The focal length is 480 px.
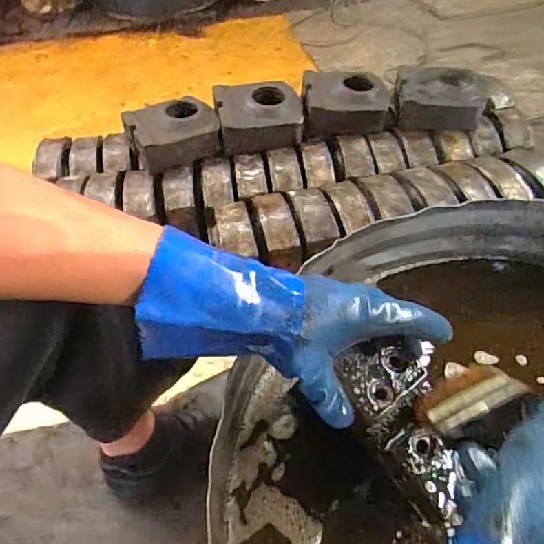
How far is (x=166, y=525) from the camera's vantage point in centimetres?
71.5

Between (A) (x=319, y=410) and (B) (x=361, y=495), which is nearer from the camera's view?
(A) (x=319, y=410)

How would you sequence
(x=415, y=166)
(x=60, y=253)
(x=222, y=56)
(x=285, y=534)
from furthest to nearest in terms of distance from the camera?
(x=222, y=56)
(x=415, y=166)
(x=285, y=534)
(x=60, y=253)

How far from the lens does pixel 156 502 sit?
0.735 meters

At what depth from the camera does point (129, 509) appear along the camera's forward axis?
73.7 cm

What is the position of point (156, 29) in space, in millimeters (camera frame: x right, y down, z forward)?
(-505, -1061, 2106)

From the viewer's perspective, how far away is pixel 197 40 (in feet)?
6.509

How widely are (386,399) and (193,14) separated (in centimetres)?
228.7

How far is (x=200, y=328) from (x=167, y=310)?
27mm

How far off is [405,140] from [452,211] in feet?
1.840

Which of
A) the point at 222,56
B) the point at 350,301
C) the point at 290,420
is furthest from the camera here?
the point at 222,56

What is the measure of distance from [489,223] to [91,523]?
0.713 m

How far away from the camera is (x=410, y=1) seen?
221.9 centimetres

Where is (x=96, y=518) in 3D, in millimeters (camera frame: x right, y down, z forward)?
(-270, 377, 737)

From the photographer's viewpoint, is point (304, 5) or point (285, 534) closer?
point (285, 534)

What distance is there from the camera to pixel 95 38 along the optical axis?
208.8 centimetres

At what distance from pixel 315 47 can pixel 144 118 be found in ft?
3.767

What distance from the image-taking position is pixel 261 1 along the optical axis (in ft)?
7.815

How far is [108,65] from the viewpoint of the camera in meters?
1.902

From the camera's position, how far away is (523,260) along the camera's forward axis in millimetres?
611

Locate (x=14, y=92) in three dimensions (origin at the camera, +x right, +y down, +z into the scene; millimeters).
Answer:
(-1001, -696, 1865)

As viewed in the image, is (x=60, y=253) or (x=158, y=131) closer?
(x=60, y=253)

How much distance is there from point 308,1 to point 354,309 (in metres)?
2.278
